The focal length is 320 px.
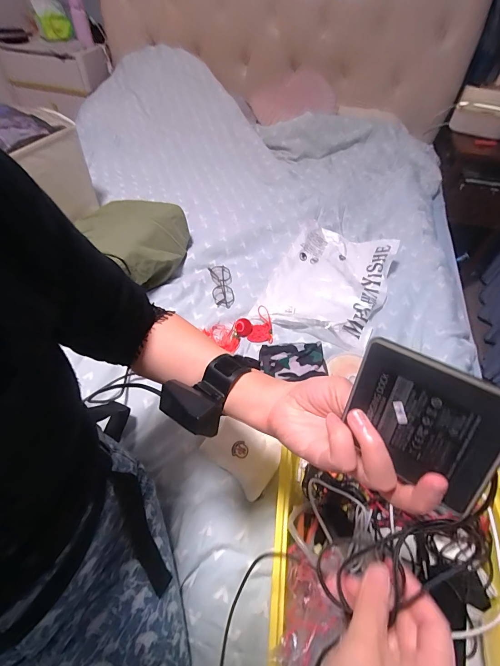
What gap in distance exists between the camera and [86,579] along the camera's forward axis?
35.7 cm

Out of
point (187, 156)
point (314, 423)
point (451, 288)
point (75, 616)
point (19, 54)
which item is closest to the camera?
point (314, 423)

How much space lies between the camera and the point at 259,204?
112.0 cm

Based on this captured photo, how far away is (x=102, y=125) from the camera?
1.420 metres

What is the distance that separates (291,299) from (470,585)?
22.21 inches

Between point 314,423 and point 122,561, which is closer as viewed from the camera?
point 314,423

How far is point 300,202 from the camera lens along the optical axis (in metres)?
1.097

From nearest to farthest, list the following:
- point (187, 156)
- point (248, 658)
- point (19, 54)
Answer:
point (248, 658)
point (187, 156)
point (19, 54)

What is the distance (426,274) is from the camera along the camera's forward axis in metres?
0.821

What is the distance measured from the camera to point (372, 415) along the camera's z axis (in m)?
0.215

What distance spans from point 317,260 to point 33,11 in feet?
7.133

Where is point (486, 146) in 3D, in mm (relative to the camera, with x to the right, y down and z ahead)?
(1039, -821, 1427)

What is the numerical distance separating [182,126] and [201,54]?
0.766 m

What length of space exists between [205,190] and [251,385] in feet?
3.325

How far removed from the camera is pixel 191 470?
21.37 inches

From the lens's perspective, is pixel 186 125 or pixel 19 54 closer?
pixel 186 125

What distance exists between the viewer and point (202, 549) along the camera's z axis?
475mm

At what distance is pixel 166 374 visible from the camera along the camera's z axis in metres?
0.352

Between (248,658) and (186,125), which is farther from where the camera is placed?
(186,125)

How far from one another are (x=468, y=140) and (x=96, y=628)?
6.563 ft

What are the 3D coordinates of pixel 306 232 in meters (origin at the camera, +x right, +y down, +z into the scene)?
(0.160, -0.286, 0.924)

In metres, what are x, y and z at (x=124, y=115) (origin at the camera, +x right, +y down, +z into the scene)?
(-0.555, -0.966, 1.437)

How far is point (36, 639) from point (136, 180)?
1.211 m
